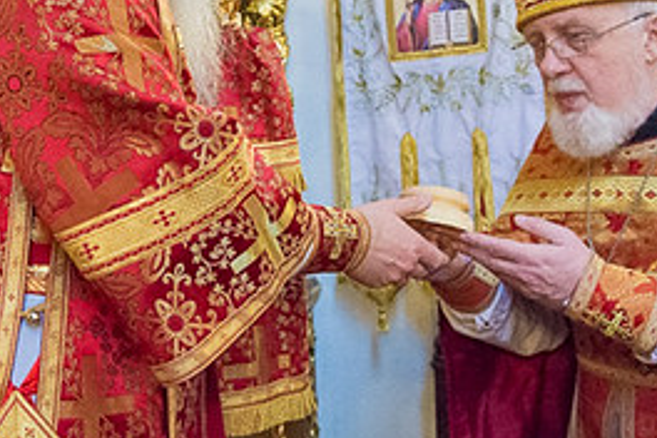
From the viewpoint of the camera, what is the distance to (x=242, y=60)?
268 centimetres

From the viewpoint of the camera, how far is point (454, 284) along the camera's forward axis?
7.04 feet

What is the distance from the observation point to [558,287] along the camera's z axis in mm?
1937

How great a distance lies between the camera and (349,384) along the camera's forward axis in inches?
181

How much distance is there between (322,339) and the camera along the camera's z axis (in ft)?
15.1

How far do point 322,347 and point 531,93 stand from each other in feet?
4.18

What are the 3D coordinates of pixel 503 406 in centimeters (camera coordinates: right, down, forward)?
(33, 36, 237)

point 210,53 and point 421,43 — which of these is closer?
point 210,53

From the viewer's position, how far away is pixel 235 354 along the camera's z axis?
236 centimetres

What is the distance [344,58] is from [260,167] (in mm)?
2624

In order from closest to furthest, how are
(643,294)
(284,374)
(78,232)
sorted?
(78,232)
(643,294)
(284,374)

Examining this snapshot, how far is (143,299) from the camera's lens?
161 centimetres

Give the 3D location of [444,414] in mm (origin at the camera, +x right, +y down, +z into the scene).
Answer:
(409, 700, 4445)

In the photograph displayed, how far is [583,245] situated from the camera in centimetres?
198

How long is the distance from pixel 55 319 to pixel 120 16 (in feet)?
1.46

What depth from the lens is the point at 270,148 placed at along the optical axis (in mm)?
2570

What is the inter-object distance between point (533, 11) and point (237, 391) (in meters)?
0.91

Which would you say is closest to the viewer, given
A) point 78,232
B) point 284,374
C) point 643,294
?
point 78,232

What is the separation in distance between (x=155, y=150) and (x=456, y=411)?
104 centimetres

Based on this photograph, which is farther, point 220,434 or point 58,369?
point 220,434

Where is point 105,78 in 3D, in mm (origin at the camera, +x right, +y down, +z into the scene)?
(-299, -188, 1570)

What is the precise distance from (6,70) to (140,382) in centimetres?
51

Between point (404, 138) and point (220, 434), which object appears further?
point (404, 138)
